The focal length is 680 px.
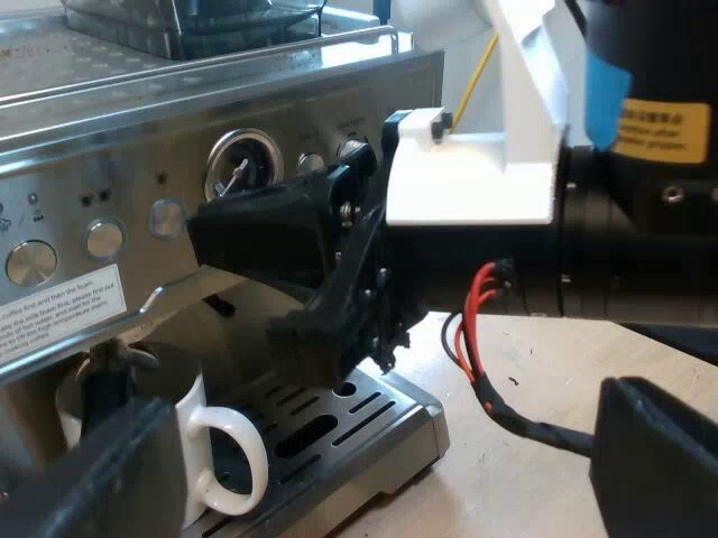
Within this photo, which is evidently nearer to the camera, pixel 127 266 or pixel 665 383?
pixel 127 266

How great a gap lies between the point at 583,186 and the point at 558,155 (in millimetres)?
12

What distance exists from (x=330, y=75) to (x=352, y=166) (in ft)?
0.383

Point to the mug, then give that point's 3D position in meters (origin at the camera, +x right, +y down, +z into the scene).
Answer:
(208, 443), at (-0.097, 0.095, 0.413)

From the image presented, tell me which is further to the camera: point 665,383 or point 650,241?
point 665,383

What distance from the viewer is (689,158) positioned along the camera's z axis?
16.6 centimetres

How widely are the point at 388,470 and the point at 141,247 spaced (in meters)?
0.270

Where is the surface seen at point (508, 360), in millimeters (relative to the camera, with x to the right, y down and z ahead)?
(138, 73, 670)

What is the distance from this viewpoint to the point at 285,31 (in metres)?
0.391

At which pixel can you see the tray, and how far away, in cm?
(370,432), 49.4 cm

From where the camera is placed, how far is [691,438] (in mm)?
92

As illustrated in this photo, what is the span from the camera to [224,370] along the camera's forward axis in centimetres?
51.0

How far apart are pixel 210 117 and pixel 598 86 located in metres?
0.181

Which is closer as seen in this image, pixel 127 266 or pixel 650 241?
pixel 650 241

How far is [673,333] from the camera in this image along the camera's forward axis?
0.717m

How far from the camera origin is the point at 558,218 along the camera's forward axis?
7.54 inches

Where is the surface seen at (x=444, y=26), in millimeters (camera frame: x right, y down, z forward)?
(23, -79, 208)

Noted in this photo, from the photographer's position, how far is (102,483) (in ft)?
0.288

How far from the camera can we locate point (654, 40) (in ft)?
0.506
